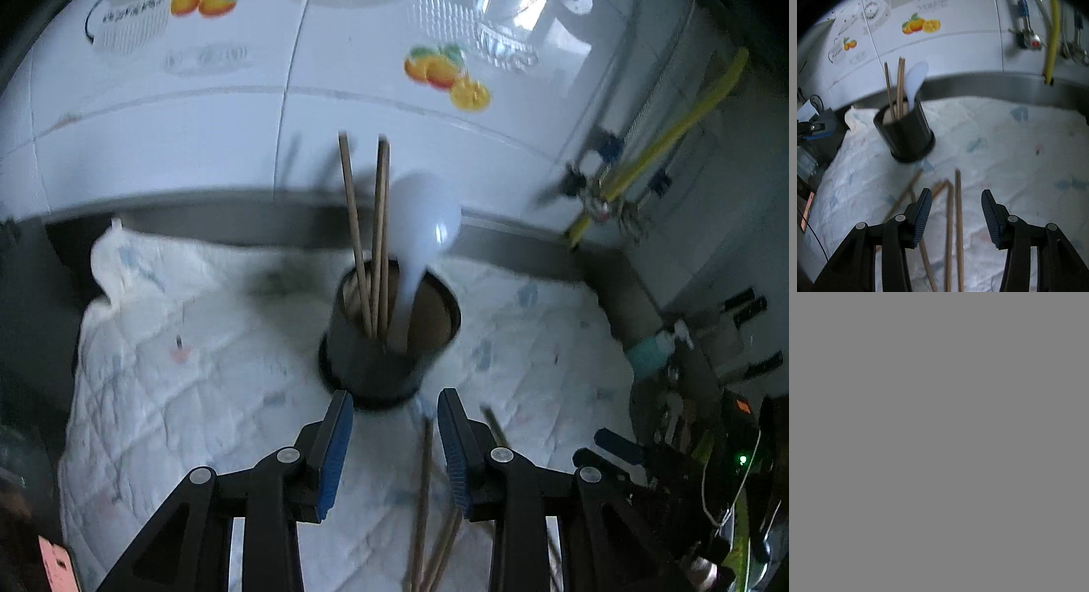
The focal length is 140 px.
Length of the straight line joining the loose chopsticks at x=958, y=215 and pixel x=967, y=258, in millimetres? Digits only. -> 72
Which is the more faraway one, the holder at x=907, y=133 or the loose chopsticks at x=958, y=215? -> holder
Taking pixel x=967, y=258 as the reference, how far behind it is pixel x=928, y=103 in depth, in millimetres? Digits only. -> 231
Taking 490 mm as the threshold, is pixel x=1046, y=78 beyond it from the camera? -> no
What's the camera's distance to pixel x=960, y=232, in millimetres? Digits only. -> 175
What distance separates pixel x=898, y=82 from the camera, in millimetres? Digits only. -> 283
